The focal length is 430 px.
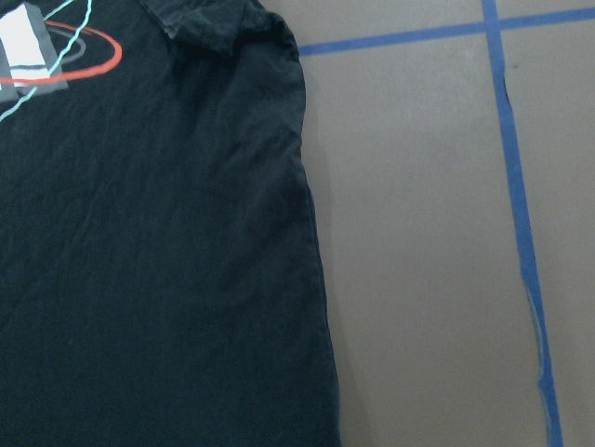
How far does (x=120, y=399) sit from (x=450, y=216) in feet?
0.843

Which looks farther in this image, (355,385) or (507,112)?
(507,112)

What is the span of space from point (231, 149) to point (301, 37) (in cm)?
11.2

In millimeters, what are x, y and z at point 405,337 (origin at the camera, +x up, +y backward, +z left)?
(-73, -272, -68)

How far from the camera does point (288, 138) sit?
0.318 metres

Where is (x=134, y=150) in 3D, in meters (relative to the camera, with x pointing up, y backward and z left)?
(0.058, -0.350, 0.134)

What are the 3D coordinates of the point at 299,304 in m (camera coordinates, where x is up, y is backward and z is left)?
(-0.055, -0.286, -0.001)

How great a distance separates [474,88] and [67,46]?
35.7cm

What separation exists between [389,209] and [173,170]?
6.63 inches

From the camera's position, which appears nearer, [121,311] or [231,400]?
[231,400]

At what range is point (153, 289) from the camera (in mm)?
313

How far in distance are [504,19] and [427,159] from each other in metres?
0.127

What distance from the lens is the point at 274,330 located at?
0.938 feet

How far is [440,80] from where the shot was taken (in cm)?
31.7

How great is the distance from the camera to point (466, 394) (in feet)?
0.843

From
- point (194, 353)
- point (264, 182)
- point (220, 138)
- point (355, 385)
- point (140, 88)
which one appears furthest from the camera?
point (140, 88)

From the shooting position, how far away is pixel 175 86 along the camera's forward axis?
1.182 feet

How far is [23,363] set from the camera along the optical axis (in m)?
0.317

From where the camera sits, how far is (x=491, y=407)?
0.829 ft

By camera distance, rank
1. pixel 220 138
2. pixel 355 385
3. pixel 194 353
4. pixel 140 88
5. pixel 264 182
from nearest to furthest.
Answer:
1. pixel 355 385
2. pixel 194 353
3. pixel 264 182
4. pixel 220 138
5. pixel 140 88

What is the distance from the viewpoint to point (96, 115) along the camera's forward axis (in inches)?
14.44

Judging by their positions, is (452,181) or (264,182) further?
(264,182)

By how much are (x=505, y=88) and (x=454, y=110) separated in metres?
0.038
